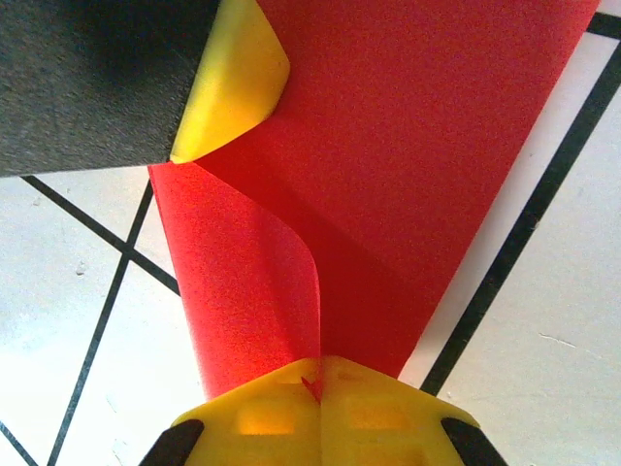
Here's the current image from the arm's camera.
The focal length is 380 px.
nearer the camera? the spot at pixel (276, 339) or the spot at pixel (505, 99) Answer: The spot at pixel (505, 99).
Farther one, the spot at pixel (302, 134) or the spot at pixel (603, 77)? Answer: The spot at pixel (302, 134).
Calculate the distance from the spot at pixel (470, 320) to the spot at pixel (603, 77). Answer: Approximately 5.5 centimetres.
Say how far the spot at pixel (505, 99) is from the spot at pixel (276, 339). Answer: Approximately 7.8 centimetres.
Tell me how far into the scene the spot at pixel (381, 151) sits, measured from the camera. Answer: Approximately 8.9 centimetres.
Please tell me the depth of the spot at pixel (601, 203) as seen from the camera. Answer: Approximately 7.4 centimetres.
In this picture, how far from the camera is the spot at pixel (470, 320)? Answer: Approximately 8.5 centimetres.
How far does the spot at pixel (381, 151) sit from the spot at pixel (601, 203)? Answer: Approximately 4.5 centimetres.
